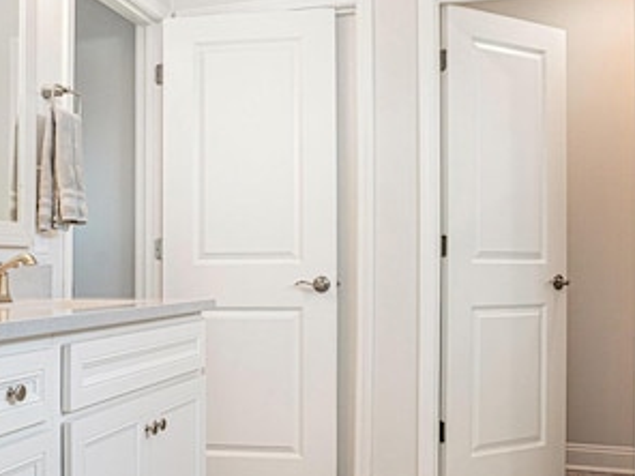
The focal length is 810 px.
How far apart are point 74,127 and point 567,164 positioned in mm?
2556

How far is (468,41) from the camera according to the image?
3404 mm

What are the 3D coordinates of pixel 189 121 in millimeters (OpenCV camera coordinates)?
(-534, -483, 3314)

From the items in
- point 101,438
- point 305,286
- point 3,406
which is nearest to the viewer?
point 3,406

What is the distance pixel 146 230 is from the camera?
3.37m

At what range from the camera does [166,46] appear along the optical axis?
3343 mm

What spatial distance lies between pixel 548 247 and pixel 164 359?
225cm

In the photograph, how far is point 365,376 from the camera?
10.5ft

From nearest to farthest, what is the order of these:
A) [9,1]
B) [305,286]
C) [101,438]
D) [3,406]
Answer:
[3,406]
[101,438]
[9,1]
[305,286]

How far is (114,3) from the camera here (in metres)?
3.06

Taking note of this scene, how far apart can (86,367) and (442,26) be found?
2275 millimetres

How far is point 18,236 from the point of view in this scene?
7.34 ft

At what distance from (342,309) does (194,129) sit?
0.96m

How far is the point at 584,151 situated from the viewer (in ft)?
13.8

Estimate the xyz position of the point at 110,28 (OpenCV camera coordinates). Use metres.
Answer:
(-0.95, -0.95, 3.61)

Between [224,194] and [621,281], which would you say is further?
[621,281]

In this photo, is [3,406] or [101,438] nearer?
[3,406]

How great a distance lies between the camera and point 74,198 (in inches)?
95.8

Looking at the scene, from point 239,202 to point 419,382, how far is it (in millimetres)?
1000

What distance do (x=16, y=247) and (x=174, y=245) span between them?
1.11m

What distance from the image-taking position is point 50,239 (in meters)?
2.44

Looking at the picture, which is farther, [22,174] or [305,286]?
[305,286]

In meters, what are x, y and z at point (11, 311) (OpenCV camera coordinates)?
(-0.68, 0.16, 1.71)
